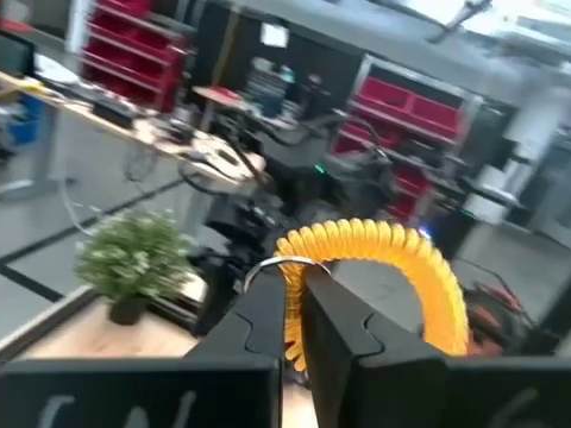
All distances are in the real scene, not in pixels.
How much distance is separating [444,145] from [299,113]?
1789mm

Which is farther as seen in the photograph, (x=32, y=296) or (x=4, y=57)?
(x=4, y=57)

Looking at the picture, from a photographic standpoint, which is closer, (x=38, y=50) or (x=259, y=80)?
(x=38, y=50)

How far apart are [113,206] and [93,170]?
24.97 inches

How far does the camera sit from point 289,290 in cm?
9.9

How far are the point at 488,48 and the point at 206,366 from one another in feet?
17.544

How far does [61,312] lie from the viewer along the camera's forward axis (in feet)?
2.103

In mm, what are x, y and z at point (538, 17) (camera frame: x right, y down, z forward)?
(2693, -2107, 4305)

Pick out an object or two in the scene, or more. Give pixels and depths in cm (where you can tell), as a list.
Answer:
- small metal ring (283, 259)
- orange spring keychain (396, 249): 10.7 cm

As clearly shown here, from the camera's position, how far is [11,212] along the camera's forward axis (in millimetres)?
2309

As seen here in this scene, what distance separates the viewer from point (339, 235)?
0.107 m

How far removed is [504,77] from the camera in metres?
4.507

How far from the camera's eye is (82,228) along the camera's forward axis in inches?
96.16

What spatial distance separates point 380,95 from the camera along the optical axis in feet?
15.719

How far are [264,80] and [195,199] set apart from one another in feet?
10.017

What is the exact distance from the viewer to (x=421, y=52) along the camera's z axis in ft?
15.297

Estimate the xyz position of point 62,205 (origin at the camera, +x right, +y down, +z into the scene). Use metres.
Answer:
(-1.580, -0.064, 2.606)

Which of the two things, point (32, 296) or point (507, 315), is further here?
point (507, 315)
